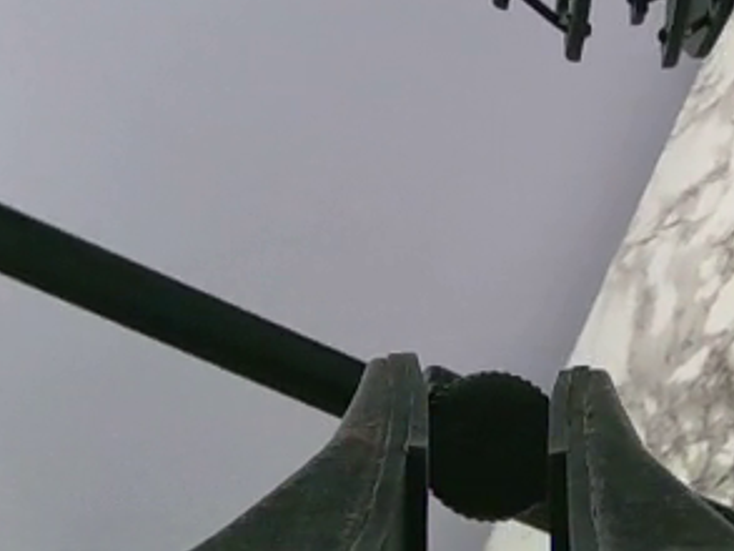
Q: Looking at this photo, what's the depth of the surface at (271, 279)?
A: 77.4 cm.
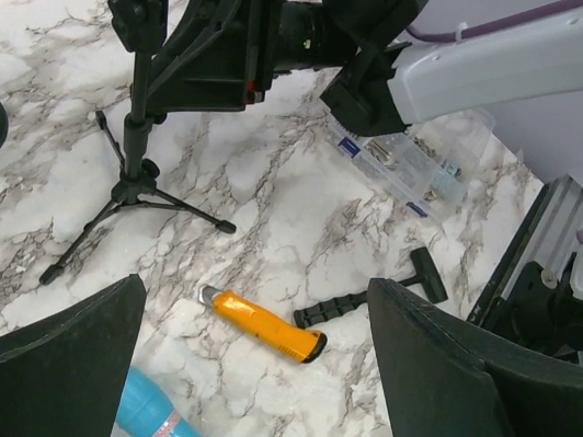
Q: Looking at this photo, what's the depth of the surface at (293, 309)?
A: 47.4 cm.
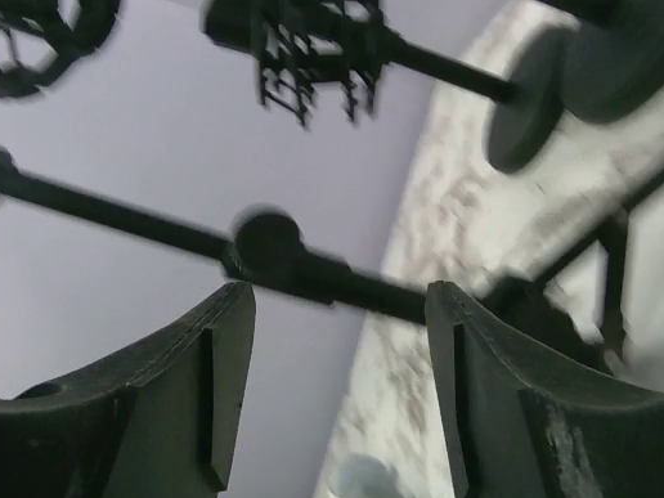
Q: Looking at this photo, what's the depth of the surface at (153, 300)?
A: 76.9 cm.
